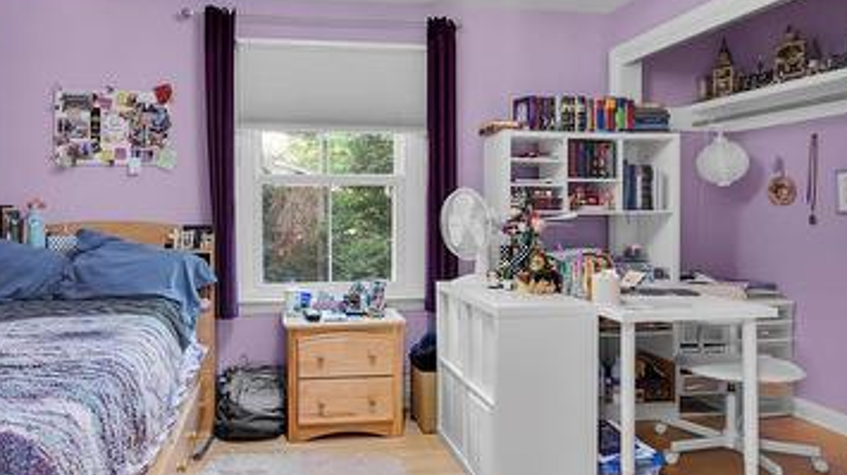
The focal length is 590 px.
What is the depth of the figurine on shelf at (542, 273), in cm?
270.7
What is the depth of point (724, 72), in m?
3.657
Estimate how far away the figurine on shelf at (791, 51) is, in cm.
331.9
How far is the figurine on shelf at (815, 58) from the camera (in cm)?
325.1
